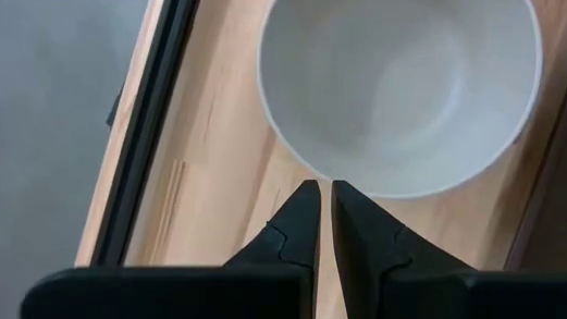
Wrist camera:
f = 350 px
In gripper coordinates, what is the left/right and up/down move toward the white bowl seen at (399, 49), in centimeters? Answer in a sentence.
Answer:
The gripper should go 6.8 cm to the right and 2.7 cm up.
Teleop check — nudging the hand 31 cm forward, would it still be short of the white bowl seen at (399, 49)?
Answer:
nope
